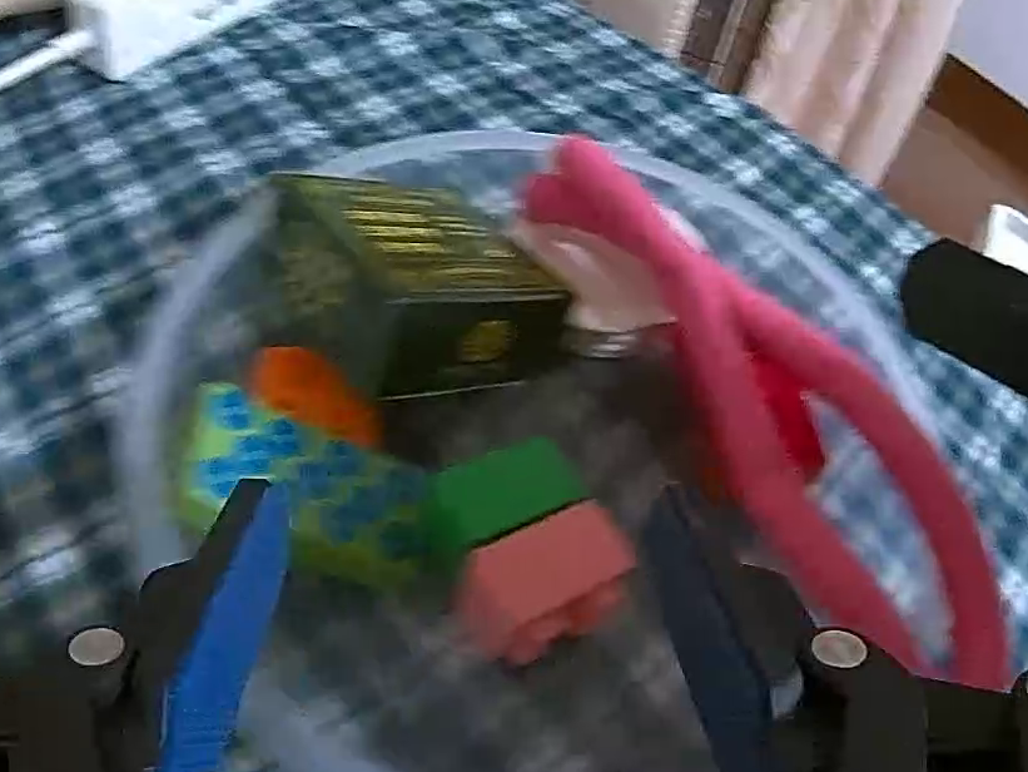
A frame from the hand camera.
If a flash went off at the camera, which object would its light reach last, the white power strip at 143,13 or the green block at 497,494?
the white power strip
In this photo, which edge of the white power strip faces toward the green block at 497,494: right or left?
right
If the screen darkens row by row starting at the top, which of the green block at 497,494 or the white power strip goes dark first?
the white power strip
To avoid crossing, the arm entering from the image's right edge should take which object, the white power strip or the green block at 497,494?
the green block
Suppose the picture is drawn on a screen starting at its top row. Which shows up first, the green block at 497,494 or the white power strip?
the white power strip
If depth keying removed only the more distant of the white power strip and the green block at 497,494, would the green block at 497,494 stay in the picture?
yes
